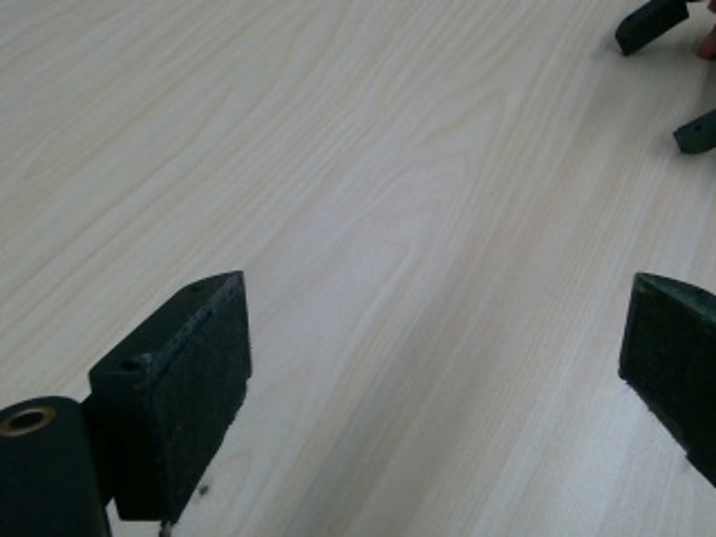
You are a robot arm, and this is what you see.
Between the surface at (x=529, y=372) and the surface at (x=121, y=479), the one that lies farther from the camera is the surface at (x=529, y=372).
The distance between the lens and the surface at (x=260, y=513) is 7.3 inches.
Measured from the camera, the surface at (x=115, y=191) is 10.1 inches away.
